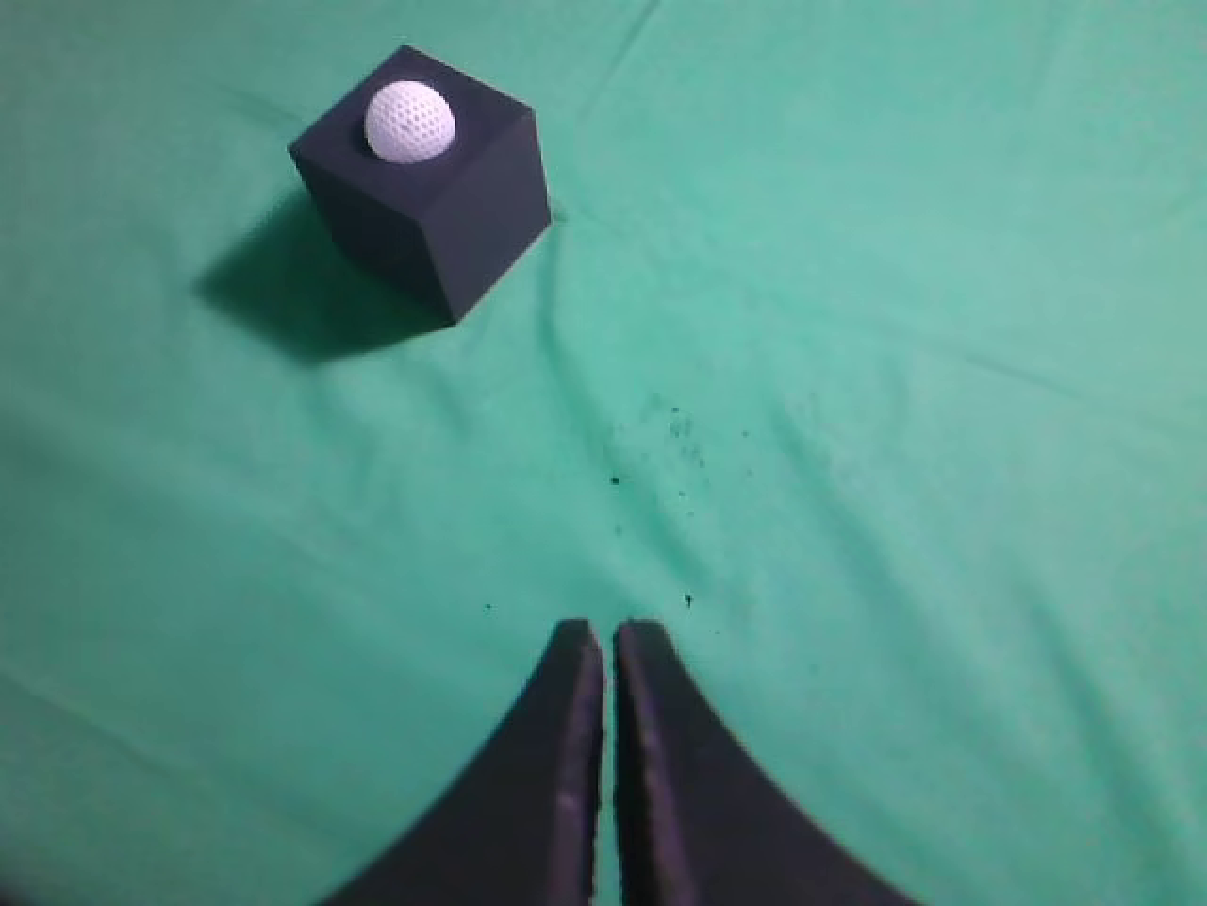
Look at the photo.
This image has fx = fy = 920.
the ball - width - 39 millimetres.
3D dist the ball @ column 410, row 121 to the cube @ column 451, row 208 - 41 millimetres.
